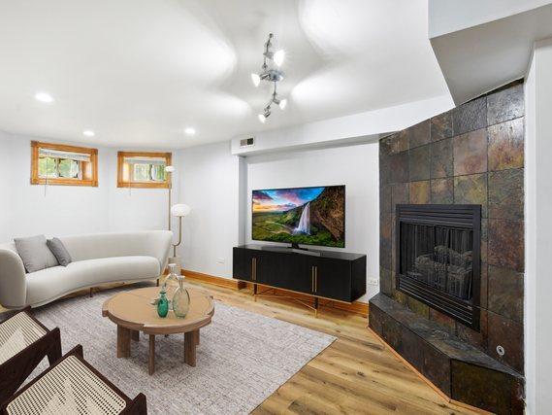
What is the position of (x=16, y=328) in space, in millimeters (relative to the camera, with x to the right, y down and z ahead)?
(-1652, 770, 1833)

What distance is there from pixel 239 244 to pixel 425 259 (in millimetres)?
2745

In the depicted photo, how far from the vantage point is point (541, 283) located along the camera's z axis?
1609 millimetres

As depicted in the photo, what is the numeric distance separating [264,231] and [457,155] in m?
2.64

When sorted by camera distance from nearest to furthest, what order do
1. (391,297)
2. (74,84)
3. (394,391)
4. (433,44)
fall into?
(433,44) < (394,391) < (74,84) < (391,297)

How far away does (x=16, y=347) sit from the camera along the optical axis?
1692mm

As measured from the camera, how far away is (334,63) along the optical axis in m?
2.27

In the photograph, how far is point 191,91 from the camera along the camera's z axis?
282 cm

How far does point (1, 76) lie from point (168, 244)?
297cm

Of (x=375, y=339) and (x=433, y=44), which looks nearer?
(x=433, y=44)

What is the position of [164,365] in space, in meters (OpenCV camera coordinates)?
(-0.90, 1.27, 2.37)

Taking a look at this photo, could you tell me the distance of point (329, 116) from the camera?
3587mm

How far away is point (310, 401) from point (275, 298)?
213 cm

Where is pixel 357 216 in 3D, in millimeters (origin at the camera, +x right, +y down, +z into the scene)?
(1002, 109, 3762)

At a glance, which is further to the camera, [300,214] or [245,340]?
[300,214]

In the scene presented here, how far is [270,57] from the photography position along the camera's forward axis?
207 cm

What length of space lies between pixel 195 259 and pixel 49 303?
216 cm

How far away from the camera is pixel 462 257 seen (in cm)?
238

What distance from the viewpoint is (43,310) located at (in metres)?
3.45

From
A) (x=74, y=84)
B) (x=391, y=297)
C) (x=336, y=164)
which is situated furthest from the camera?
(x=336, y=164)

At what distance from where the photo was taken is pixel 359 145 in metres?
3.76

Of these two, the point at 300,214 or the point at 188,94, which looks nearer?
the point at 188,94

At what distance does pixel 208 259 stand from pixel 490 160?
13.6 feet
